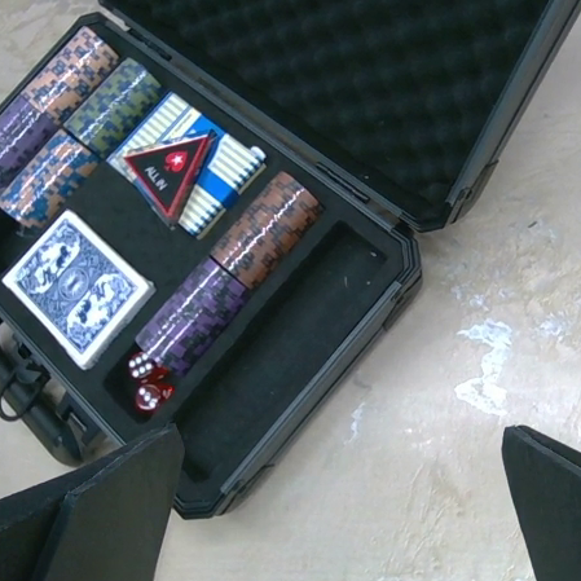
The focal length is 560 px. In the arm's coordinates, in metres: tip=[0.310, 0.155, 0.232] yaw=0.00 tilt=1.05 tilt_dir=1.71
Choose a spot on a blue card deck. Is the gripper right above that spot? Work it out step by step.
Blue card deck: at (71, 280)
Where the gripper would land: (424, 454)
Offset right in the picture ≈ -0.216 m
Offset up in the picture ≈ 0.110 m
Picture right, in the arm's axes = (cos(yaw), sin(yaw)) = (cos(0.00), sin(0.00)) = (1.000, 0.000)
Picture up, in the arm's axes = (-sin(yaw), cos(yaw)) = (0.000, 1.000)
Move = offset right * picture right + offset up * picture up = -0.216 * (1.000, 0.000) + 0.110 * (0.000, 1.000) = (-0.216, 0.110) m
Target = tip + move = (0.310, 0.155) + (-0.216, 0.110) = (0.094, 0.265) m
Distance to move = sqrt((-0.216)^2 + 0.110^2) = 0.242 m
Lined up (within 0.02 m)? 0.242 >= 0.02, so no
